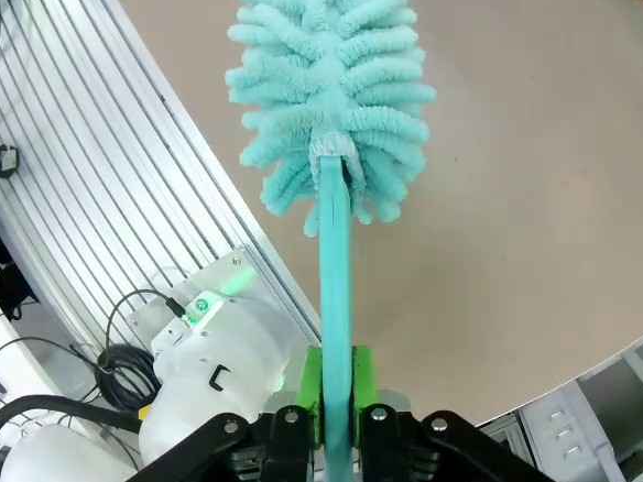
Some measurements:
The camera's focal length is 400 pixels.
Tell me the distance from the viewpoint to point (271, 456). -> 3.4 inches
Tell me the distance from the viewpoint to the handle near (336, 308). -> 4.7 inches
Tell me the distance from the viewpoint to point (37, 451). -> 8.2 inches
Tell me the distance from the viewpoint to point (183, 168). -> 19.4 inches
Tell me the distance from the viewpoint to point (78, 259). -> 21.9 inches
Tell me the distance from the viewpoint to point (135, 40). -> 17.5 inches
